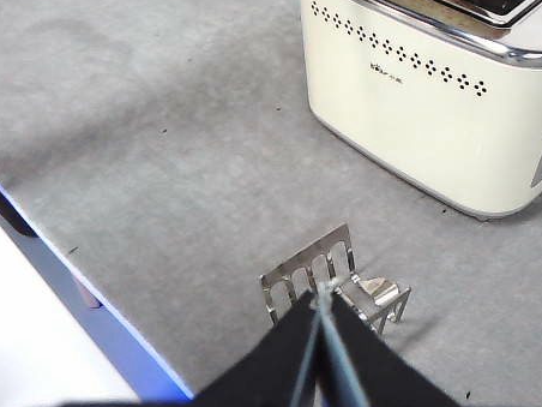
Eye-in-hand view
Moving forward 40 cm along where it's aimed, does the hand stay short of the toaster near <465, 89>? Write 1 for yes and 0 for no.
0
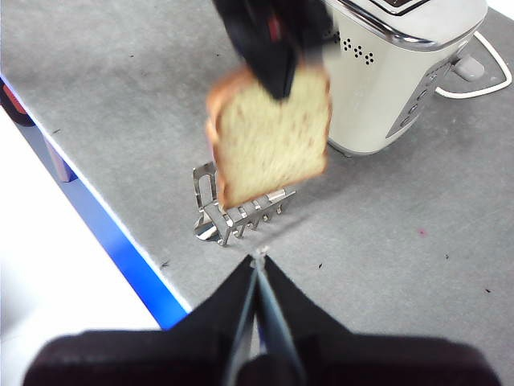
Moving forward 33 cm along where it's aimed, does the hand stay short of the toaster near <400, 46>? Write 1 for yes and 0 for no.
0
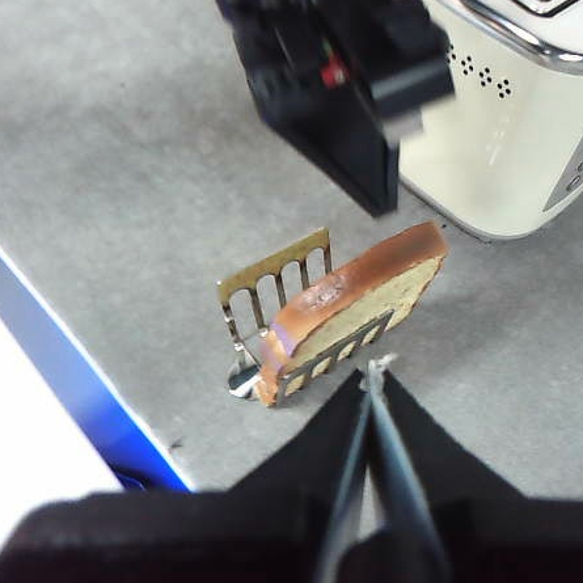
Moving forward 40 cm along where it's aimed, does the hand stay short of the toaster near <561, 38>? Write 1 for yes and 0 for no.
0
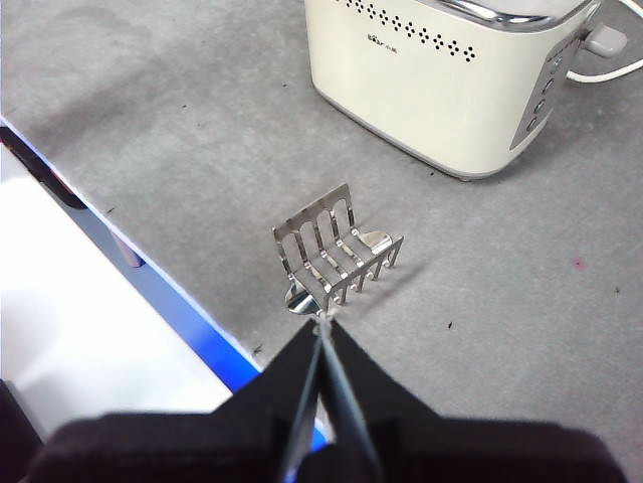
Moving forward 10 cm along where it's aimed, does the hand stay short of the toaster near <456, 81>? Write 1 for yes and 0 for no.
1
